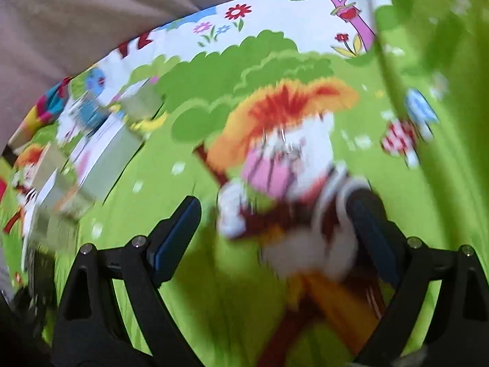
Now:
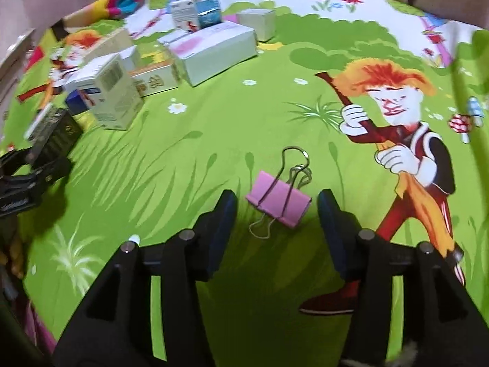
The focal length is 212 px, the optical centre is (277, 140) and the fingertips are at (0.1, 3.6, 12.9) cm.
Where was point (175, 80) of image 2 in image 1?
[88, 201]
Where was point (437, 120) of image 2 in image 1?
[361, 149]
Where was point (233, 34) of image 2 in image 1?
[110, 137]
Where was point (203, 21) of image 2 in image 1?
[92, 126]
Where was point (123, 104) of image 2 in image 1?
[62, 239]
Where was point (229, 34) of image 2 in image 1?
[107, 138]
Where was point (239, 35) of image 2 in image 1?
[114, 136]
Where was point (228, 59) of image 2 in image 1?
[118, 163]
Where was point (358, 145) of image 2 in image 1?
[236, 248]
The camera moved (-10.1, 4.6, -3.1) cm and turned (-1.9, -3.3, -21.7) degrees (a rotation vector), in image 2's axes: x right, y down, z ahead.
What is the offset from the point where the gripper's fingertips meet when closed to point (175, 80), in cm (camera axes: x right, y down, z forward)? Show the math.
Same point in image 1: (88, 201)
Lens distortion: too large to triangulate
Depth by eye ~ 20.1 cm
Right of the camera ~ -10.9 cm
Down from the camera ~ -6.4 cm
From the fingertips = (right, down, depth) - fingertips = (-10.9, -6.4, 20.1) - (0.1, 3.6, 12.9) = (-11.0, -10.0, 7.2) cm
Between the fingers? no
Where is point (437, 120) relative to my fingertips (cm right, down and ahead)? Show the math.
Same point in image 1: (361, 149)
Lens distortion: too large to triangulate
Depth by eye ~ 16.8 cm
Right of the camera ~ 16.2 cm
Down from the camera ~ -2.0 cm
From the fingertips = (right, down, depth) - fingertips = (16.2, -2.0, 16.8) - (0.1, 3.6, 12.9) = (16.1, -5.6, 3.9) cm
Between the fingers? no
